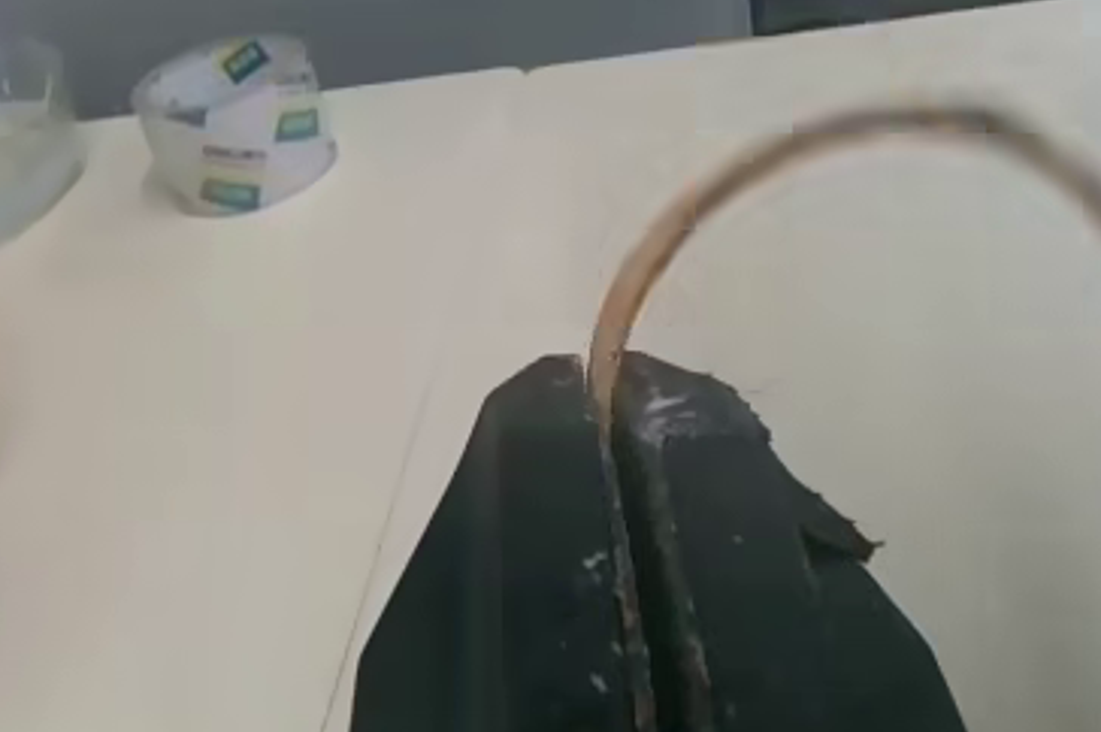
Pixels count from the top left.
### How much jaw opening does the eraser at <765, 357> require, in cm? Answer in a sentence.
I don't see the eraser anywhere in the frame.

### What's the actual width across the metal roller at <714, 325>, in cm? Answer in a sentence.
I don't see the metal roller anywhere in the frame.

